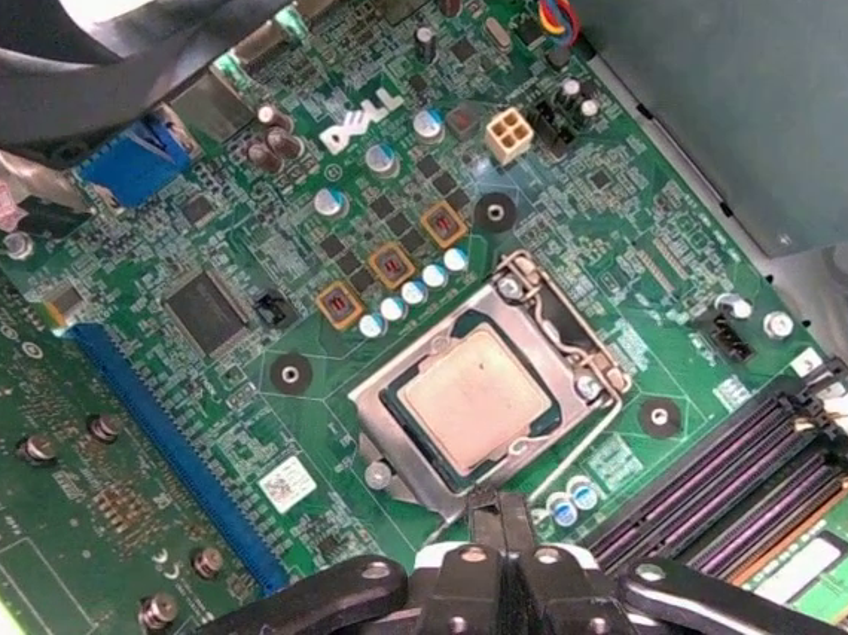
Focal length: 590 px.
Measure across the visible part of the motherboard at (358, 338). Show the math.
Physical span: about 17.3 cm
Edge pixels: (89, 550), (634, 122)
Span in the image = sqrt((634 - 89)^2 + (550 - 122)^2) = 693 px
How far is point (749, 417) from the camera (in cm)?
16.6
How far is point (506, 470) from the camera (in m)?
0.164
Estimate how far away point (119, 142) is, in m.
0.145
